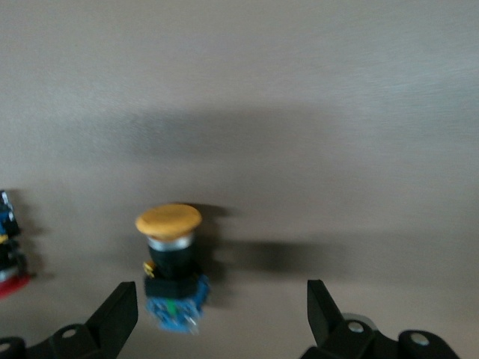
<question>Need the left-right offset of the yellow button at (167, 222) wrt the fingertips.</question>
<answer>left 1.3 inches</answer>
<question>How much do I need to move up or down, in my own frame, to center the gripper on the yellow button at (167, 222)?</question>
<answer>up 1.4 inches</answer>
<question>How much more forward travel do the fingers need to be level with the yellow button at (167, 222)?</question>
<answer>0.4 inches</answer>
